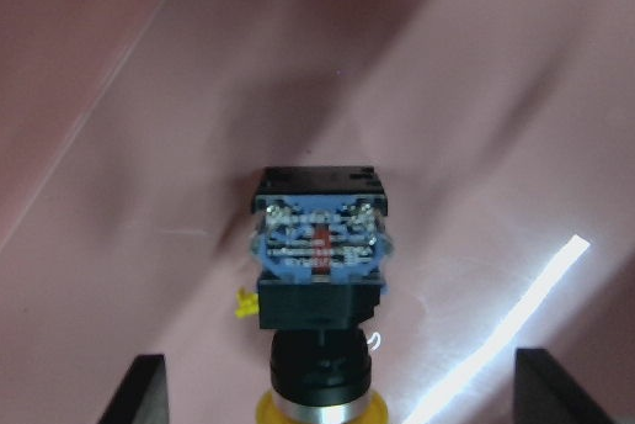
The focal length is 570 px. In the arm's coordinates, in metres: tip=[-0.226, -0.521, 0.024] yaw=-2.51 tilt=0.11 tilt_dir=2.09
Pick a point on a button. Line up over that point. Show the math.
Button: pixel (318, 279)
Spot straight below the gripper: (336, 364)
Gap right in the picture ≈ -0.005 m
Gap up in the picture ≈ 0.029 m
Picture right, in the arm's axes = (cos(yaw), sin(yaw)) = (cos(-2.51), sin(-2.51)) = (-0.807, -0.590)
Picture up, in the arm's axes = (-sin(yaw), cos(yaw)) = (0.590, -0.807)
Move = gap right × picture right + gap up × picture up = -0.005 × (-0.807, -0.590) + 0.029 × (0.590, -0.807) = (0.021, -0.020) m
Goal = tip + move = (-0.226, -0.521) + (0.021, -0.020) = (-0.205, -0.541) m
Length of the move = √(0.021² + (-0.020)²) = 0.029 m
Lined up before moving (within 0.02 m)? 0.029 ≥ 0.02, so no
